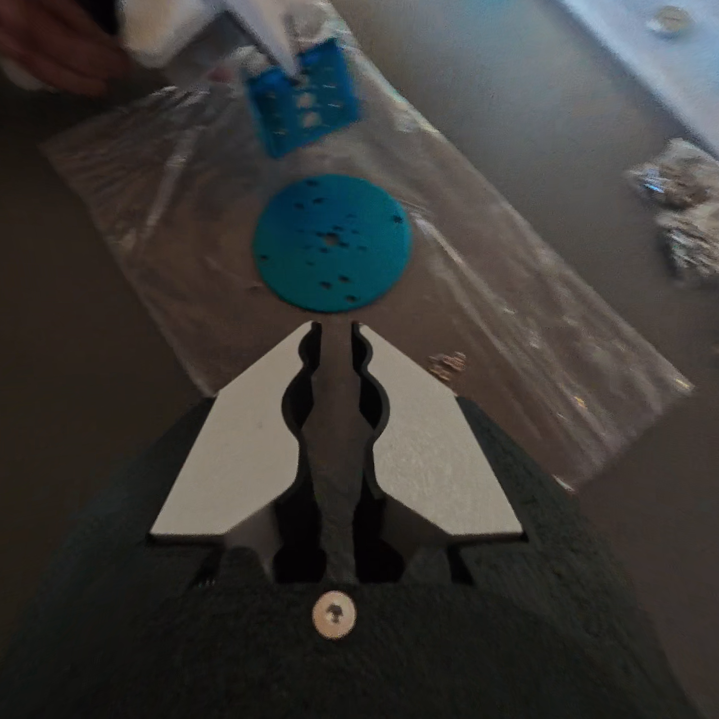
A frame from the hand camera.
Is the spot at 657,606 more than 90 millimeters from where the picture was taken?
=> yes
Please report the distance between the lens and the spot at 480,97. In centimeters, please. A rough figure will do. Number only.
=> 21
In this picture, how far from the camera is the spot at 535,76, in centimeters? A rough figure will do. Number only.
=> 22
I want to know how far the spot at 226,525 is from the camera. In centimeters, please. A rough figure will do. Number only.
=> 6
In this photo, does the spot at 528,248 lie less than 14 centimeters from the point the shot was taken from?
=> no
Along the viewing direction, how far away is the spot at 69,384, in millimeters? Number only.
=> 164
